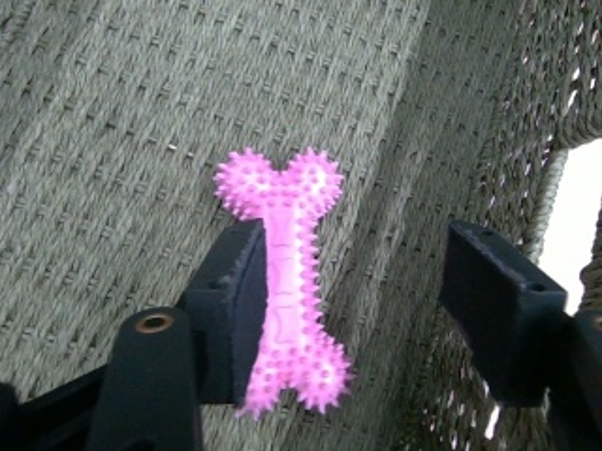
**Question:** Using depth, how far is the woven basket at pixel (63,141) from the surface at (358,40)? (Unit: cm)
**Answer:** Around 16.3cm.

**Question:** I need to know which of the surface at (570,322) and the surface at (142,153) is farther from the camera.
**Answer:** The surface at (142,153) sits farther back.

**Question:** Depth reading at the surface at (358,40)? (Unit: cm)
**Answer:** The surface at (358,40) sits about 22.7cm away.

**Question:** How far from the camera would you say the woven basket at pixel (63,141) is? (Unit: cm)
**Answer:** Somewhere near 20.5cm.

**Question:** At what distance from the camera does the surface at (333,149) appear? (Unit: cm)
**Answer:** Its depth is about 21.7cm.

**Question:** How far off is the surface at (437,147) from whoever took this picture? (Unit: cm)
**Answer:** It's about 22.2cm away.

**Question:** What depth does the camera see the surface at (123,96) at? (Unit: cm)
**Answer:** Looks like 21.1cm.

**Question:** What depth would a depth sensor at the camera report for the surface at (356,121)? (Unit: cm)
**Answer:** Maybe 22.2cm.

